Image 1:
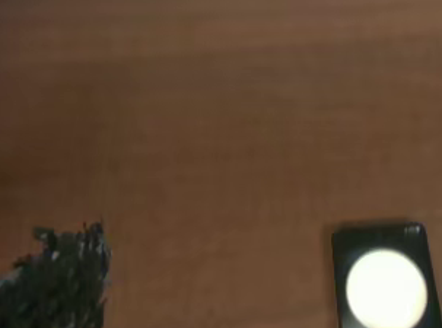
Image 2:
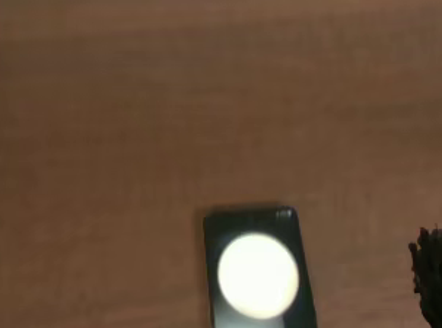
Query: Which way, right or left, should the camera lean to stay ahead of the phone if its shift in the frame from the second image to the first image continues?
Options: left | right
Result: right
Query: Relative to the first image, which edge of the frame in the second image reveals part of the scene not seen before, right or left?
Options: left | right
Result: right
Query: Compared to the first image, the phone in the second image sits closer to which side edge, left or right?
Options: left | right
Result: left
